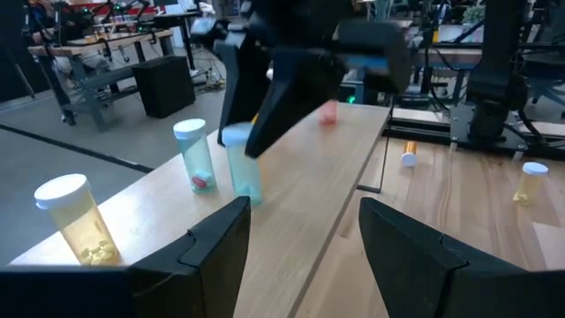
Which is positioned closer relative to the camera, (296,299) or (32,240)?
(296,299)

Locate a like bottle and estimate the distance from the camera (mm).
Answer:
(196,155), 244 mm

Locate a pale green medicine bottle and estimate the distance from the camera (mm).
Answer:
(243, 172), 228 mm

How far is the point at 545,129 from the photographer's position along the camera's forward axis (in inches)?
22.23

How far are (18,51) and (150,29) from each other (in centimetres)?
166.0

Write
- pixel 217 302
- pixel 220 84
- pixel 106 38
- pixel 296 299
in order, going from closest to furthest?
pixel 217 302
pixel 296 299
pixel 106 38
pixel 220 84

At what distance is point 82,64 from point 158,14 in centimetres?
118.1

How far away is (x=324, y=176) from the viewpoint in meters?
0.266

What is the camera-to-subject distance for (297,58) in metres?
0.187

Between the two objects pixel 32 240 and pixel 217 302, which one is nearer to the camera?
pixel 217 302

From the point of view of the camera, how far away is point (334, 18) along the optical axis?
210mm

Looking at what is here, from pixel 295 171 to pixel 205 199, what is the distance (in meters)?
0.087

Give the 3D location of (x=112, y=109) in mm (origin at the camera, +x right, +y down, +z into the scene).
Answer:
(-2231, -678, 3684)

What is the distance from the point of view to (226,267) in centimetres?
7.3

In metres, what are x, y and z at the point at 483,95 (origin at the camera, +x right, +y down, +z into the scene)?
(0.373, -0.123, 0.530)

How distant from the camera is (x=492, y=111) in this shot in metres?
0.534

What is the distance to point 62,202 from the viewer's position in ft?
0.524

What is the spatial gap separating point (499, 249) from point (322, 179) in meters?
0.271

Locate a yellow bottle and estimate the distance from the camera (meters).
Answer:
(76, 220), 0.169 meters

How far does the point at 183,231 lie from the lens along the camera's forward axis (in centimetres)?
21.3
